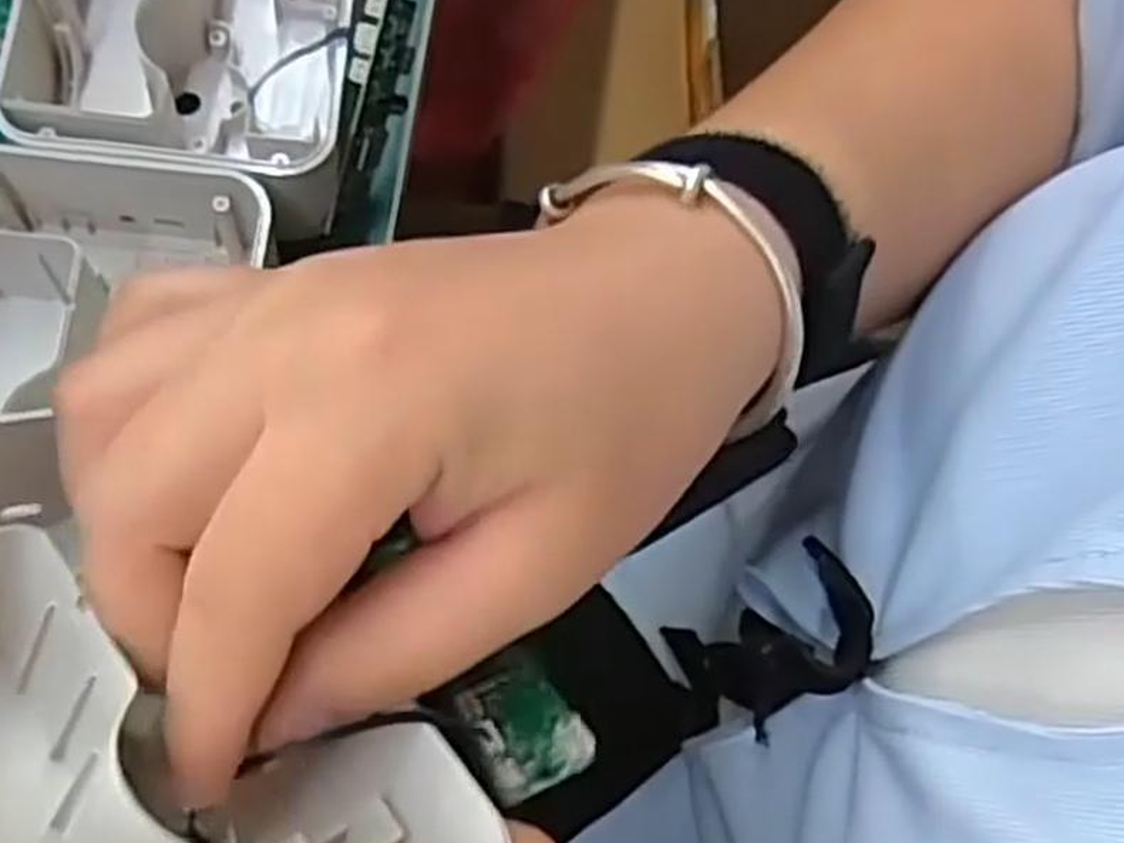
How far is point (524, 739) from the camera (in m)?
0.240
